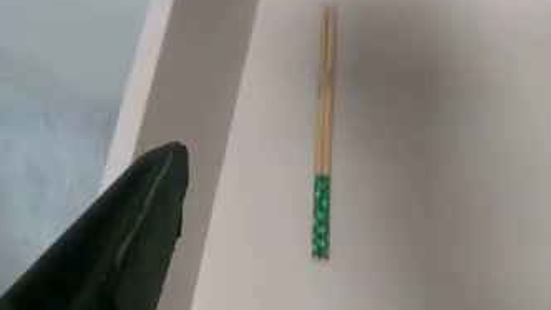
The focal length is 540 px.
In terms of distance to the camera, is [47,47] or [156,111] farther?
[47,47]

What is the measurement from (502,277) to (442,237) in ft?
0.19

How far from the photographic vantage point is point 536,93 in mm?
429

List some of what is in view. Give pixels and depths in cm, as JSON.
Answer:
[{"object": "drawer", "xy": [492, 206], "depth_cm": 42.8}, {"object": "chopsticks", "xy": [321, 141], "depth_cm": 48.3}]

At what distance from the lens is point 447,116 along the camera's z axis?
0.45m

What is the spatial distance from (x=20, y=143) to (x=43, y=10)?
1.829ft

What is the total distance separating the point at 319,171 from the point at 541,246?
0.642 feet

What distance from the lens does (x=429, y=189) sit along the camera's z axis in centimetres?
44.8

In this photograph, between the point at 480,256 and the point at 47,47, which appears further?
the point at 47,47

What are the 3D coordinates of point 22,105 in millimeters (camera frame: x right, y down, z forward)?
(-441, -88, 1041)

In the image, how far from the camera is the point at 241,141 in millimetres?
507

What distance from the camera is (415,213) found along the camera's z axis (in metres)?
0.45

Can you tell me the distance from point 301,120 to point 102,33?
213 mm

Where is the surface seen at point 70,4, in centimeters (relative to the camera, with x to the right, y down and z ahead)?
(-17.2, -12.9, 50.0)

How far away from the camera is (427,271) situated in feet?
1.43

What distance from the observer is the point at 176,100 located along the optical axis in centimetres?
41.7

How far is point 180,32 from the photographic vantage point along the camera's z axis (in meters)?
0.41
